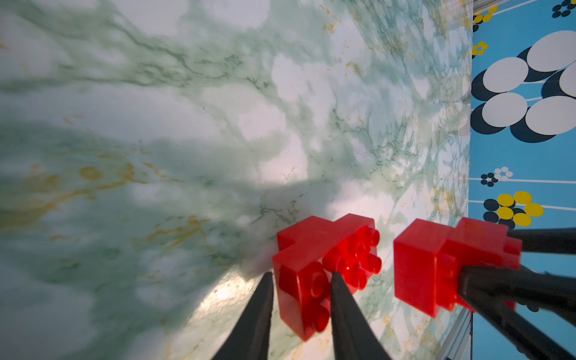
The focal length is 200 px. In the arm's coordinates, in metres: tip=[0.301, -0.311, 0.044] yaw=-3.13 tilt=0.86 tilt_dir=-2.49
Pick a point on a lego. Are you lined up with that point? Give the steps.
Lego: pixel (322, 246)
Where the gripper would land if lowered straight down: (297, 283)
Error right in the picture ≈ 0.013 m
Error up in the picture ≈ 0.014 m
Picture right, in the arm's axes = (cos(yaw), sin(yaw)) = (cos(-3.13), sin(-3.13)) = (-1.000, -0.012)
Picture up, in the arm's axes = (-sin(yaw), cos(yaw)) = (0.012, -1.000)
Move = error right · picture right + error up · picture up = 0.013 · (-1.000, -0.012) + 0.014 · (0.012, -1.000) = (-0.013, -0.014) m
Goal = tip + move = (0.301, -0.311) + (-0.013, -0.014) = (0.288, -0.325) m
Length of the move = √((-0.013)² + (-0.014)²) = 0.019 m
Lined up (within 0.02 m)? 0.019 < 0.02, so yes
